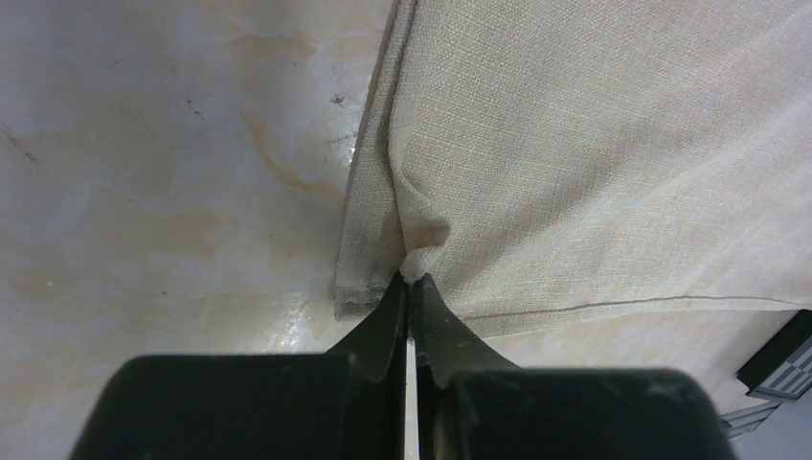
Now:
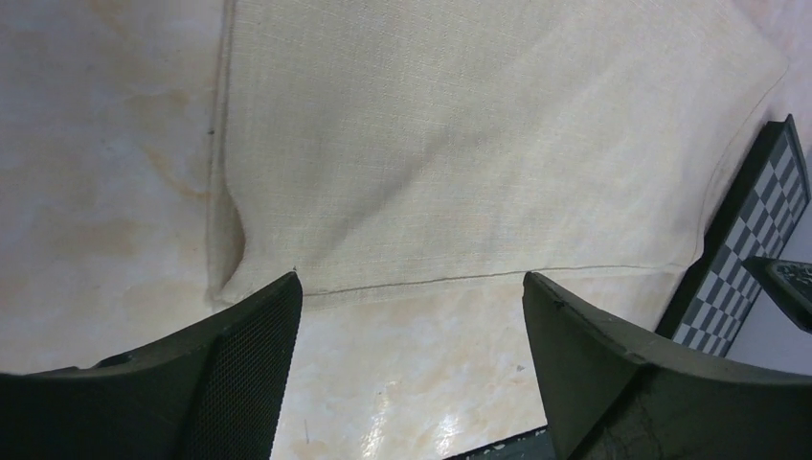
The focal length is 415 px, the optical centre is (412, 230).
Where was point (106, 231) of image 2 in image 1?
[182, 225]
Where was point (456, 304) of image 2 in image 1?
[565, 328]
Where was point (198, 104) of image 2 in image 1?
[326, 58]
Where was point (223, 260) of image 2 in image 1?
[321, 268]
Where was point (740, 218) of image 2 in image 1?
out of view
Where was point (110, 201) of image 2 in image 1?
[190, 186]
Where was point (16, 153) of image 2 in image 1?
[69, 110]
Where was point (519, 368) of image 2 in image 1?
hidden
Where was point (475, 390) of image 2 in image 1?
hidden
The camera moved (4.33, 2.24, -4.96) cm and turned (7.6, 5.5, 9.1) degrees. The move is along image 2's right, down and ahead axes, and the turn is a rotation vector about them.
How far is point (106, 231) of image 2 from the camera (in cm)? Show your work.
In image 1: (182, 225)
Lens distortion: small
Without the rotation = (182, 225) rotated by (-7.6, -5.5, -9.1) degrees = (130, 324)
Shift in y = 324 - 231 = 93 px
Pixels from centre = 324 - 230 = 94 px
Depth = (focal length * move down - pixels from centre * move ahead) / shift = (415 * 2.24 - 94 * (-4.96)) / 93 = (929.6 - (-466.24)) / 93 = 1395.84 / 93 = 15.0 cm
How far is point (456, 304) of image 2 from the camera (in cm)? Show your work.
In image 1: (565, 328)
Lens distortion: small
Without the rotation = (565, 328) rotated by (-7.6, -5.5, -9.1) degrees = (544, 361)
Shift in x = 544 - 456 = 88 px
Pixels from centre = 544 - 412 = 132 px
Depth = (focal length * move right - pixels from centre * move ahead) / shift = (415 * 4.33 - 132 * (-4.96)) / 88 = (1796.95 - (-654.72)) / 88 = 2451.67 / 88 = 27.9 cm
